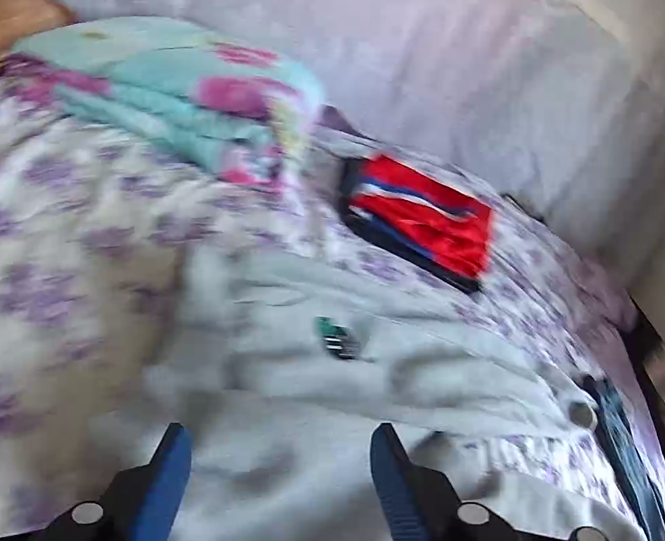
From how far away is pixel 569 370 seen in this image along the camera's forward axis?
2.353 ft

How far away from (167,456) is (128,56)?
1.782 feet

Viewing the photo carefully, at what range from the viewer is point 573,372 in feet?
2.357

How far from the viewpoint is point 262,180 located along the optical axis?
0.521m

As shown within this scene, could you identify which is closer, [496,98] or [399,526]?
[399,526]

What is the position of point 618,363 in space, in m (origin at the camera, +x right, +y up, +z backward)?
(0.747, -0.204, -0.873)

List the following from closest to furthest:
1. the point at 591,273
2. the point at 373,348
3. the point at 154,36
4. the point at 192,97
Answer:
1. the point at 373,348
2. the point at 192,97
3. the point at 154,36
4. the point at 591,273

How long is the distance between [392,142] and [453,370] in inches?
23.88

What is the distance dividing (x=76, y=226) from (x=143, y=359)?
0.487 feet

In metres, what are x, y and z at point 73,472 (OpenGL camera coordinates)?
(-0.131, -0.100, -0.164)

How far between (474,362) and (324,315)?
22.9cm

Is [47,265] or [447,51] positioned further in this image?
[447,51]

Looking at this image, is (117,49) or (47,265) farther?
(117,49)

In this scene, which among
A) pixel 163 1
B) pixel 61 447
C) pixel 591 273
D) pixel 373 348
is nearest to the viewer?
pixel 61 447

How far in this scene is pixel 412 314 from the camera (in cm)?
51.0

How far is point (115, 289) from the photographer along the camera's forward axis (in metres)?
0.281

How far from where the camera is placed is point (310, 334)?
0.361 m

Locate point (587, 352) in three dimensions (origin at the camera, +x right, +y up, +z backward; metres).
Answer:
(0.614, -0.168, -0.849)

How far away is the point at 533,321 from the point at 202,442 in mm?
764

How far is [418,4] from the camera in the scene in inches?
29.28

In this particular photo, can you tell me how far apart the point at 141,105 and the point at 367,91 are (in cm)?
54.0

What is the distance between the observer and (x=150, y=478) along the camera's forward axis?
7.8 cm

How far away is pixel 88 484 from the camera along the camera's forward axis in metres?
0.164
